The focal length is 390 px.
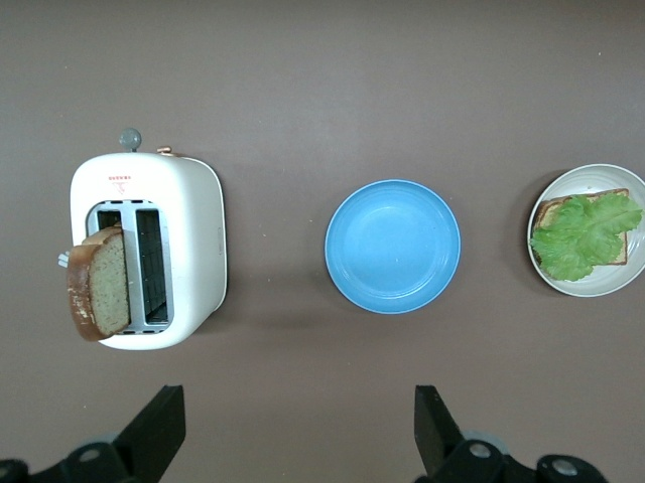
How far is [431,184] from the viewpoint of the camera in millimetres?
580

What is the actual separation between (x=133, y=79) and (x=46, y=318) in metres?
0.387

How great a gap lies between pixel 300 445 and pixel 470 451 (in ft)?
1.994

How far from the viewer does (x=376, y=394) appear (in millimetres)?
628

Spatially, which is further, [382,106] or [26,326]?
[26,326]

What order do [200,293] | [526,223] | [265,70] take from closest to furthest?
[200,293] → [265,70] → [526,223]

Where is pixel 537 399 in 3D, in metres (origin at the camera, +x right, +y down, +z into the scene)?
(0.347, 0.253, 0.634)

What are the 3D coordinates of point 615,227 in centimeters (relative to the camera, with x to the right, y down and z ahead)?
(41.7, -2.6, 55.8)

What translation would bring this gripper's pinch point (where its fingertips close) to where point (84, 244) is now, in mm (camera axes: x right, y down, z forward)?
(-223, -64, 210)

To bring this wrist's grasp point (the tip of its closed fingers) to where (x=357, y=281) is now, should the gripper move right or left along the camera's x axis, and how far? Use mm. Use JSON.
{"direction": "right", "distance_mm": 58}

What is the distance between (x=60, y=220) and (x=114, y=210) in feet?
0.741

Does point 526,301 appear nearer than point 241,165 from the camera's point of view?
No

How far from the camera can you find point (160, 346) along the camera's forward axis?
0.441 meters

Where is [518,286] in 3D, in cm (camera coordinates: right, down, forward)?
(30.1, 6.3, 60.6)

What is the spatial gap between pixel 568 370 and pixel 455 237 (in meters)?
0.302

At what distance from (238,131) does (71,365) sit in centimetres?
45.4

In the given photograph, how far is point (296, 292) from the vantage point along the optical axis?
1.971 ft

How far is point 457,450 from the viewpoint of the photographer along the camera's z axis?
10.6cm

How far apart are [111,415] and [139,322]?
300 mm

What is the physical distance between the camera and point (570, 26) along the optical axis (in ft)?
1.802

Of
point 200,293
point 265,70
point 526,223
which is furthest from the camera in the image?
point 526,223

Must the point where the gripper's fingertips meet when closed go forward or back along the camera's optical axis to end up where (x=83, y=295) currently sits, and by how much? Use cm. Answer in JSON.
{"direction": "forward", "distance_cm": 19.0}

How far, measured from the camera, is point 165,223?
1.379ft

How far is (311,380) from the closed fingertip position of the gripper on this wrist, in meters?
0.484

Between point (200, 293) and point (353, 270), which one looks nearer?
point (200, 293)

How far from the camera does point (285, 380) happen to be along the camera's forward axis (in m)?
0.622

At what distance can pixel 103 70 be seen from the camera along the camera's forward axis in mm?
547
